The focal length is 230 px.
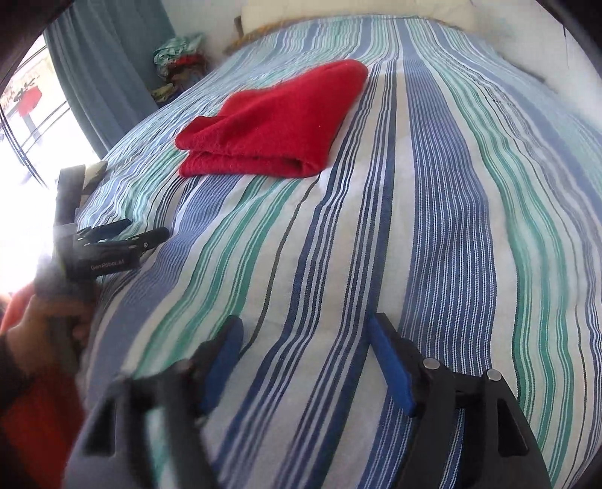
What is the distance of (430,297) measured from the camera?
98 millimetres

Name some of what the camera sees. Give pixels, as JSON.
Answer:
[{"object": "blue curtain", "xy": [109, 63]}, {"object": "bright window", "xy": [34, 124]}]

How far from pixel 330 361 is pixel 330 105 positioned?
21.4 centimetres

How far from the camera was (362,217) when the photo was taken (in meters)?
0.13

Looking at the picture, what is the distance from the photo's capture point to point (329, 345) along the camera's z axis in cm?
9.6

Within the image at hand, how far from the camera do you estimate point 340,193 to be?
147mm

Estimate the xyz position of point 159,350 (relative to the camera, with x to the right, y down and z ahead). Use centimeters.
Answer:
(-8.4, 5.4, 11.0)

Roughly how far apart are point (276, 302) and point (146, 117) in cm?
212.9

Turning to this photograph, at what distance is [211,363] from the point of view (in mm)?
72

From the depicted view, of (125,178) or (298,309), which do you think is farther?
(125,178)

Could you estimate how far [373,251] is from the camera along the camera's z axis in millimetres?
117

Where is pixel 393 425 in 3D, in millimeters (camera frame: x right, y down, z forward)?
(36, 66, 69)

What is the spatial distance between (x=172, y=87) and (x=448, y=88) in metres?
2.29

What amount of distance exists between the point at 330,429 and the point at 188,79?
8.205ft

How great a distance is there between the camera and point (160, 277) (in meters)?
0.15

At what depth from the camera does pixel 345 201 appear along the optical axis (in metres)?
0.14

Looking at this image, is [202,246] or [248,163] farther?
[248,163]
